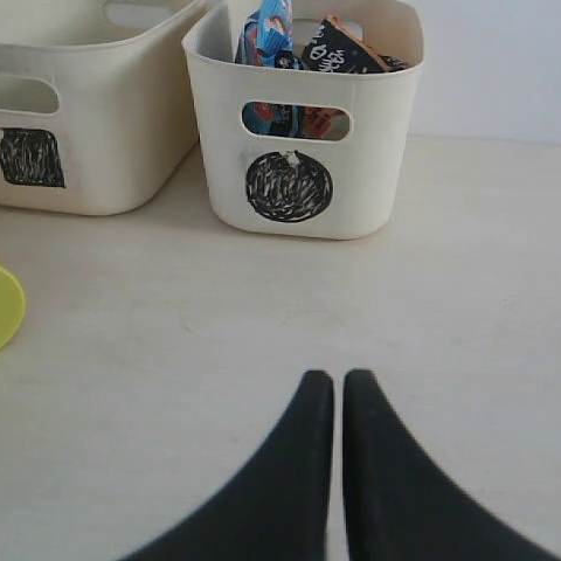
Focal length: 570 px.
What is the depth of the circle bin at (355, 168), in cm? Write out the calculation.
Physical size ≈ 15.5 cm
Edges: (199, 119), (409, 119)
Size in the image = 409 − 199 = 210 px
Depth = focal length × physical size / size in the image = 570 × 15.5 / 210 = 42.1 cm
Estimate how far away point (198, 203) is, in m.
0.512
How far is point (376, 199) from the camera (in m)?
0.457
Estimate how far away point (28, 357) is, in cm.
35.6
